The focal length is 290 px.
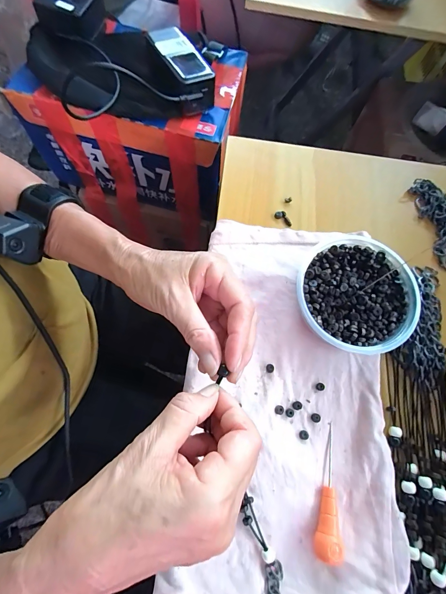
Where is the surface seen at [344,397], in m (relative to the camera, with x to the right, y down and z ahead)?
(0.116, 0.096, 0.276)

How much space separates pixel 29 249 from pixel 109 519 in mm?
208

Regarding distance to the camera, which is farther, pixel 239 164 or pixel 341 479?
pixel 239 164

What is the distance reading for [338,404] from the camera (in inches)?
10.73

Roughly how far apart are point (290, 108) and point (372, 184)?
1.075 metres

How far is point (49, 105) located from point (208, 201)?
0.901 feet

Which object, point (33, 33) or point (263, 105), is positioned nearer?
point (33, 33)

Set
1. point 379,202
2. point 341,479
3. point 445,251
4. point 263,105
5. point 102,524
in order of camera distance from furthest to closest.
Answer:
point 263,105
point 379,202
point 445,251
point 341,479
point 102,524

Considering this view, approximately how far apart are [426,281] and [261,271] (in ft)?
0.574

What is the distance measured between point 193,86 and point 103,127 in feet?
0.498

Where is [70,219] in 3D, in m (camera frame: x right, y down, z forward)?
(-0.132, -0.067, 0.259)

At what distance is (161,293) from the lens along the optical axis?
0.214m

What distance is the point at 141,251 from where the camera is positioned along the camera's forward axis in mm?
237

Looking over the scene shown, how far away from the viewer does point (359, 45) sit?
3.688 feet

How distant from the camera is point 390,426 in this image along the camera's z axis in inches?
10.44

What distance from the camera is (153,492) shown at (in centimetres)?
14.0

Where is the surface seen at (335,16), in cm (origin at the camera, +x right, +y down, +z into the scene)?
(17.5, -43.7, 47.4)

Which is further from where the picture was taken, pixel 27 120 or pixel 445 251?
pixel 27 120

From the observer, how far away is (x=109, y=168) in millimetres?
546

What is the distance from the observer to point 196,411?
0.566 ft

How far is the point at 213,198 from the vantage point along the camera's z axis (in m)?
0.554

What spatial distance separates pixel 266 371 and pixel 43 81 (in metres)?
0.512

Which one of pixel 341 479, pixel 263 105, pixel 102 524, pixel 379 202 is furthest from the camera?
pixel 263 105
